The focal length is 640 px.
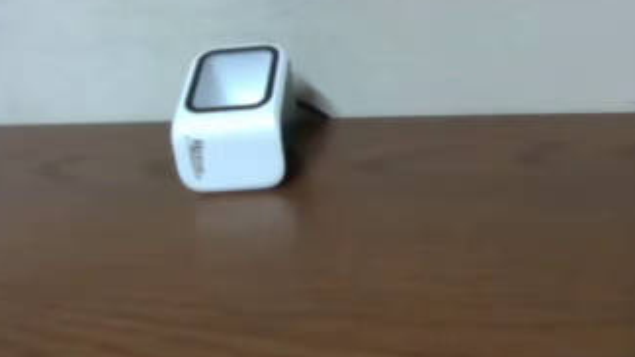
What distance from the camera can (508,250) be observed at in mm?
402

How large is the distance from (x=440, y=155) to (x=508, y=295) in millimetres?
196

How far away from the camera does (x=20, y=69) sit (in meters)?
0.71

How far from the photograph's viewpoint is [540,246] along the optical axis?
40.0 centimetres

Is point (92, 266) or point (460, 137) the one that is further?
point (460, 137)

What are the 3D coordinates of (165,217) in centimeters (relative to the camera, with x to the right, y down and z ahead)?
(-11.5, 3.1, 51.1)

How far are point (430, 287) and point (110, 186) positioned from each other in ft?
1.04

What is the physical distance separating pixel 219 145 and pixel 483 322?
0.823ft

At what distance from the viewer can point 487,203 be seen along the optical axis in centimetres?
45.7

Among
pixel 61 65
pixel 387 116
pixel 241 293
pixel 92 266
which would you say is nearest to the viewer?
pixel 241 293

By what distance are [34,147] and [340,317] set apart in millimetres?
439

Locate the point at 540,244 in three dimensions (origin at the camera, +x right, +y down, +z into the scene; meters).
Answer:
(0.148, 0.044, 0.403)

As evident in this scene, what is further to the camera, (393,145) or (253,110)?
(393,145)

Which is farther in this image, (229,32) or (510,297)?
(229,32)

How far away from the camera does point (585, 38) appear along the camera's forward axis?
1.711 ft

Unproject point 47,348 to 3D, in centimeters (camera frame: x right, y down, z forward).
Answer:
(-15.6, 10.1, 39.2)

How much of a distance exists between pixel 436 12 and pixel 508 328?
31.0cm

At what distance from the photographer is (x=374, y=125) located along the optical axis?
0.61 m

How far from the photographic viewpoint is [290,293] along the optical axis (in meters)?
0.40

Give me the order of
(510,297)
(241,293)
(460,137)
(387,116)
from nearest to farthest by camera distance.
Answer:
(510,297)
(241,293)
(460,137)
(387,116)

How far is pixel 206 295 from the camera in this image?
414 mm

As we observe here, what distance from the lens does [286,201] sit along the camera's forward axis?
0.51 metres

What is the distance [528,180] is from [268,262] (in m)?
0.21
